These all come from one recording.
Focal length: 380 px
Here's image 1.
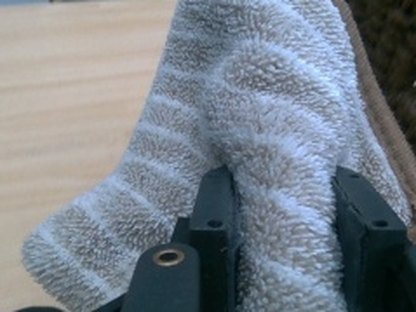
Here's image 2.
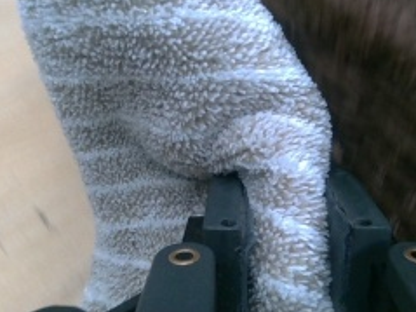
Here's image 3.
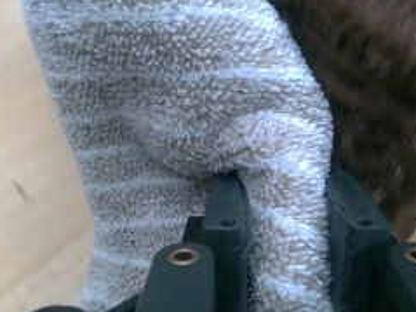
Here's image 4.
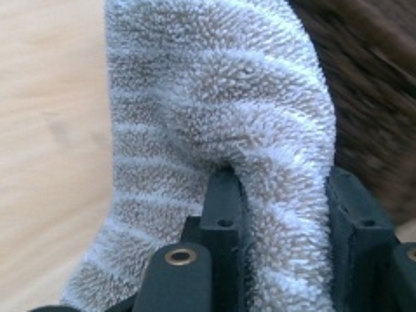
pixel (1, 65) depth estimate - 291 millimetres.
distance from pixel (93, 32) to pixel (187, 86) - 239 millimetres.
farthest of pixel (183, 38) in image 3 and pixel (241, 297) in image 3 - Pixel (183, 38) in image 3.
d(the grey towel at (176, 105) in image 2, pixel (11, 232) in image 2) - 127 millimetres.
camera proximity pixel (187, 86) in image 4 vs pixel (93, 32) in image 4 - Pixel (187, 86) in image 4.
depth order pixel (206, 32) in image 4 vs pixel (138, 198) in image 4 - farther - Pixel (138, 198) in image 4.
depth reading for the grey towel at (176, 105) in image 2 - 104 millimetres.
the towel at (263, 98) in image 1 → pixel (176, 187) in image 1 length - 42 millimetres.
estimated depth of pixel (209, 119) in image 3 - 102 millimetres.
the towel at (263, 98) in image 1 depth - 98 millimetres.
